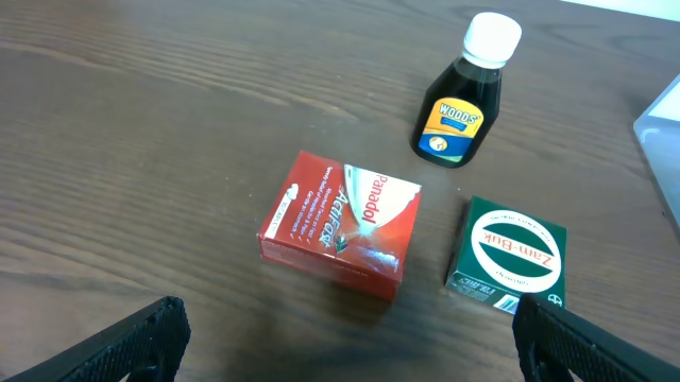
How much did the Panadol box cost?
I can't tell the price of the Panadol box from the photo.

Check the photo: how much farther is the surface at <95, 59> than the red box at <340, 223>? No need to be exact.
119 mm

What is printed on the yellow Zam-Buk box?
The Zam-Buk box is green rather than yellow, and it has its name printed across a white oval on top.

Determine the distance from the green Zam-Buk box at <510, 249> to the dark white-capped bottle at <465, 96>. No need to be exact.
104 mm

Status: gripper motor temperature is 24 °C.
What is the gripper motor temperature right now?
The gripper motor temperature is 24 °C.

how far apart the red box at <340, 223> and the surface at <32, 281>
No need to be exact.
184 mm

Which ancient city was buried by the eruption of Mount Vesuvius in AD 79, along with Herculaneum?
Pompeii

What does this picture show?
A Panadol box, a Zam-Buk box and a small Woods' bottle sit on a brown wood-grain surface, with black gripper fingers at the bottom and part of a pale object at the right edge.

Estimate the camera's range to the surface at <383, 88>. No need to be exact.
337 mm

